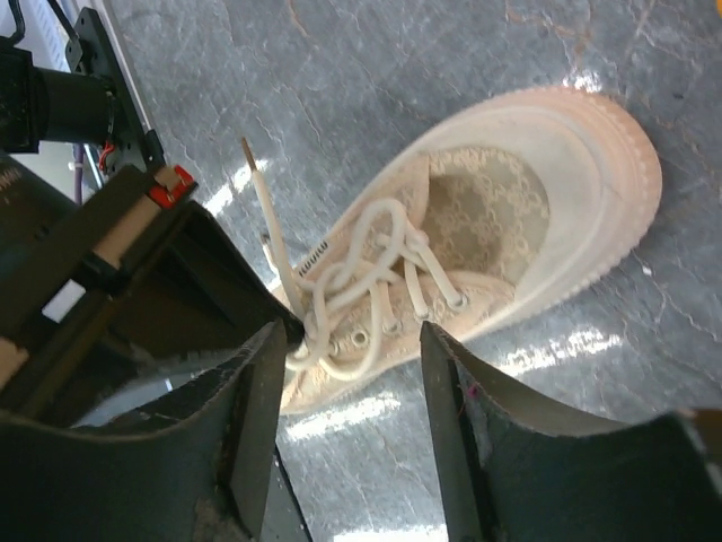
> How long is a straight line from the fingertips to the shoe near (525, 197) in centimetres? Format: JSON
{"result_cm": 8.3}
